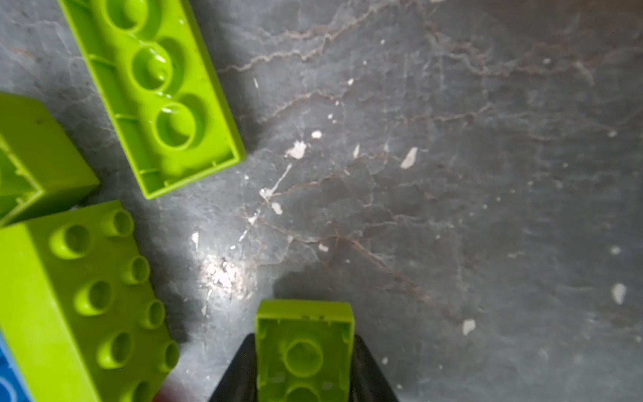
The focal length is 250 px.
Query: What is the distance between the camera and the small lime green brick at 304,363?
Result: About 3.0 inches
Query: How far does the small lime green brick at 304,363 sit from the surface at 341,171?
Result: About 2.3 inches
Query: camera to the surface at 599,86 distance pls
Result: About 3.3 inches
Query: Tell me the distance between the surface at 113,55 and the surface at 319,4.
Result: About 2.5 inches
